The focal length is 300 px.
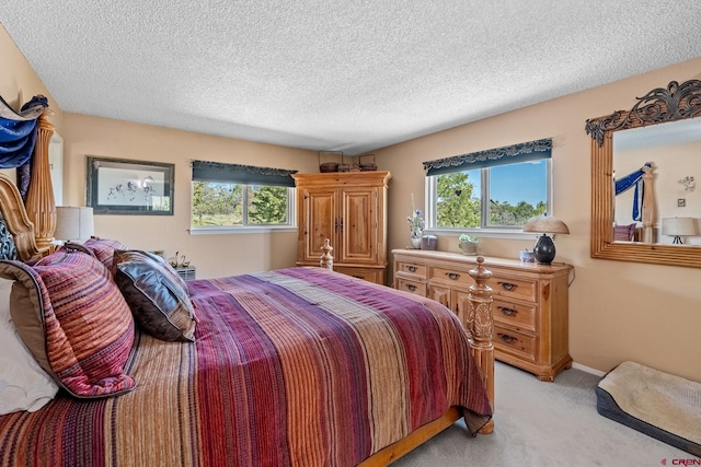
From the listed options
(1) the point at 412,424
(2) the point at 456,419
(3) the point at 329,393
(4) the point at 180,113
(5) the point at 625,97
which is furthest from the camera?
(4) the point at 180,113

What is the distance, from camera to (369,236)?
4.09 metres

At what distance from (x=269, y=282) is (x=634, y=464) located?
2.42m

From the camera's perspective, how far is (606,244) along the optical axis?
2496 millimetres

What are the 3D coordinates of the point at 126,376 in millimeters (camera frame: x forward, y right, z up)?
(989, -732, -469)

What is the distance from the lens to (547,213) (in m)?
2.88

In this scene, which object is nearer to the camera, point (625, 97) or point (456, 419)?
point (456, 419)

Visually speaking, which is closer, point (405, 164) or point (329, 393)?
point (329, 393)

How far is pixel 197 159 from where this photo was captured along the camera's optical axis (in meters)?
3.79

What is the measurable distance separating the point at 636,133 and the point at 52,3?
3896mm

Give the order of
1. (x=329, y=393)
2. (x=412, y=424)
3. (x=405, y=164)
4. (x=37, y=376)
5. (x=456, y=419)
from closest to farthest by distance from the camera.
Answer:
1. (x=37, y=376)
2. (x=329, y=393)
3. (x=412, y=424)
4. (x=456, y=419)
5. (x=405, y=164)

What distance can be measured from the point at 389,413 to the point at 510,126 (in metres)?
2.96

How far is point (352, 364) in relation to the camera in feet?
4.35

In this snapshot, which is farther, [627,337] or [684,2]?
[627,337]

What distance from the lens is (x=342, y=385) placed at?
4.20 ft

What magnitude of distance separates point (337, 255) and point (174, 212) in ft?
6.90

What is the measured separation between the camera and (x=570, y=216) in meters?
2.72

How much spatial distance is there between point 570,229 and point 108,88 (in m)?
4.18

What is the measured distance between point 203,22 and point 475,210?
3090mm

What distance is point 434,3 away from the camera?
157cm

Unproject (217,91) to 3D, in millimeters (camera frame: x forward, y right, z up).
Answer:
(2584, -1137, 1216)

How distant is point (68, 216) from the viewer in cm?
226

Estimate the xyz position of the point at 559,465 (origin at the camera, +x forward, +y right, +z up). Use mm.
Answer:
(1587, 1095, -1218)
